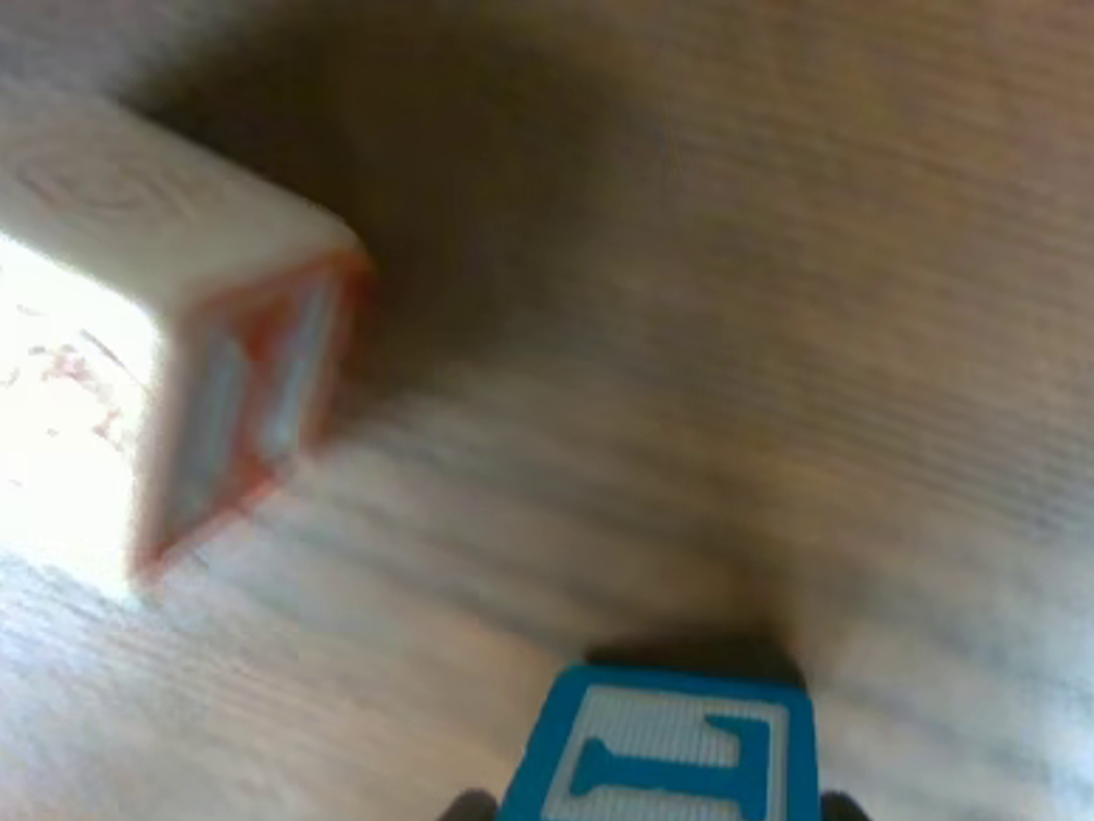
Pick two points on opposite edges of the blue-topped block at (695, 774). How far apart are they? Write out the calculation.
Actual span ≈ 2.8 cm
Endpoints: (529, 752), (817, 790)
Apparent span = √((817 - 529)² + (790 - 752)²) = 290 px
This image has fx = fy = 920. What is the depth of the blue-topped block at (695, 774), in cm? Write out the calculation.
Distance from the camera = focal length × actual span / apparent span = 920 × 2.8 / 290 = 8.9 cm
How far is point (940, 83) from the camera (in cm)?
7.8
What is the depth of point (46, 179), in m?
0.071
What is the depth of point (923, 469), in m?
0.091
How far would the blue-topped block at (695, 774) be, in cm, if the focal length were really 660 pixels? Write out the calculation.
Distance from the camera = focal length × actual span / apparent span = 660 × 2.8 / 290 = 6.4 cm
